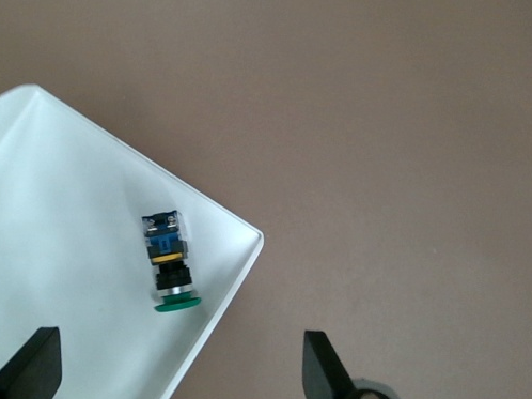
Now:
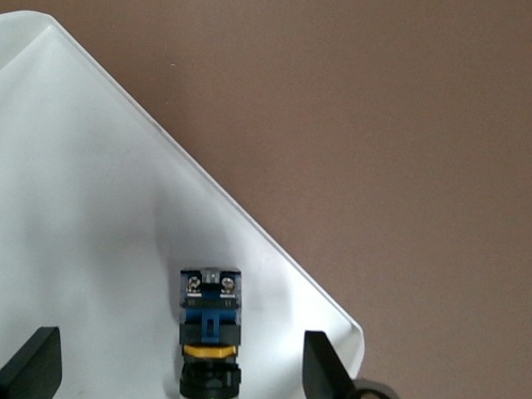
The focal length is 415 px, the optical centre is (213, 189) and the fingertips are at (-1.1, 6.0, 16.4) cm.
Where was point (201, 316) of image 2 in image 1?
[158, 240]
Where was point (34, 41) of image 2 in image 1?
[29, 104]
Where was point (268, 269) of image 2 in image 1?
[199, 208]
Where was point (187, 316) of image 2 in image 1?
[150, 241]
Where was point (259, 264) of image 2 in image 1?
[192, 207]
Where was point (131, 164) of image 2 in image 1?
[104, 166]
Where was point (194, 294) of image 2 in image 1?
[152, 229]
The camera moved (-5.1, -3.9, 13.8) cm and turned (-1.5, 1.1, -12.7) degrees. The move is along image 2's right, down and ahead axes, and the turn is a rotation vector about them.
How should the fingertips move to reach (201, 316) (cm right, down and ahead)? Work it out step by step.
Match in image 1: (158, 240)
Lens distortion: small
Corrected for the turn = (158, 240) rotated by (1.5, -1.1, 12.7) degrees = (141, 215)
Parallax in y = 215 - 316 = -101 px
Pixels from centre = 215 - 189 = 26 px
Depth = (focal length * move down - pixels from centre * move ahead) / parallax = (415 * (-3.9) - 26 * 13.8) / (-101) = (-1618.5 - 358.8) / (-101) = -1977.3 / (-101) = 19.6 cm
Right of the camera = (x - centre x) * depth / focal length = (201 - 213) * 19.6 / 415 = -0.6 cm
Down from the camera = (y - centre y) * depth / focal length = (316 - 189) * 19.6 / 415 = 6.0 cm
Offset = (right, down, depth) - fingertips = (-0.6, 6.0, 19.6) - (-1.1, 6.0, 16.4) = (0.5, 0.0, 3.2) cm
Is that point where the fingertips would close? no
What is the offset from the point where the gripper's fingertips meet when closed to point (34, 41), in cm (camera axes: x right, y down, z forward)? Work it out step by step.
Match in image 1: (29, 104)
Lens distortion: small
Corrected for the turn = (29, 104) rotated by (1.5, -1.1, 12.7) degrees = (43, 52)
Parallax in y = 52 - 41 = 11 px
Pixels from centre = 52 - 189 = -137 px
Depth = (focal length * move down - pixels from centre * move ahead) / parallax = (415 * (-3.9) - (-137) * 13.8) / 11 = (-1618.5 - (-1890.6)) / 11 = 272.1 / 11 = 24.7 cm
Right of the camera: about -10.7 cm
Down from the camera: about -9.0 cm
Offset = (right, down, depth) - fingertips = (-10.7, -9.0, 24.7) - (-1.1, 6.0, 16.4) = (-9.6, -15.0, 8.3) cm
Is that point where the fingertips would close? no
